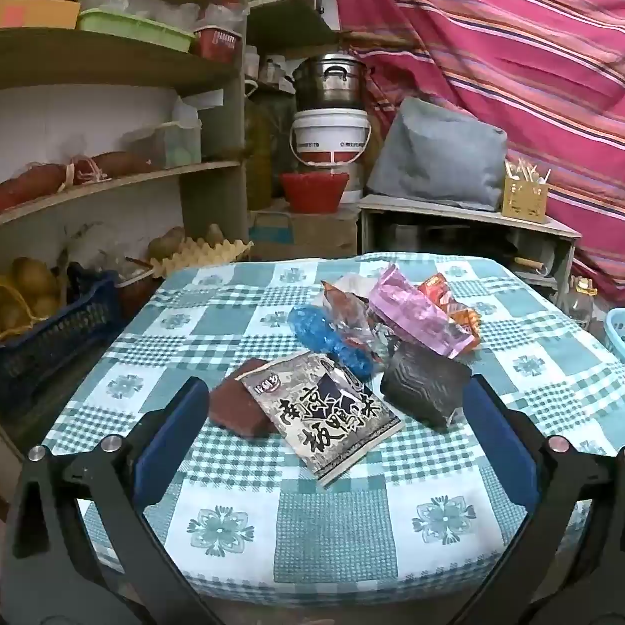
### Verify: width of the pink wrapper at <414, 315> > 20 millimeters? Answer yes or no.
yes

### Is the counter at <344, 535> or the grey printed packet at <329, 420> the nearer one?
the counter

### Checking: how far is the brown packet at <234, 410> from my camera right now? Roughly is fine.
237 millimeters

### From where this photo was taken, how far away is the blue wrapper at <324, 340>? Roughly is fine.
329 millimeters

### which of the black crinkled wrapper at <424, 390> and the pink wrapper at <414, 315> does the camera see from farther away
the pink wrapper

